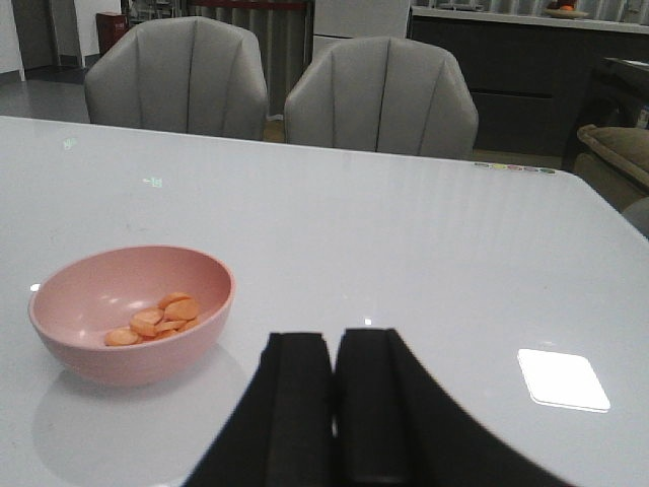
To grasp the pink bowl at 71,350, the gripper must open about twelve centimetres.
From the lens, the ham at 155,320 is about thirty-nine centimetres away.
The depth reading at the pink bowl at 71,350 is thirty centimetres.
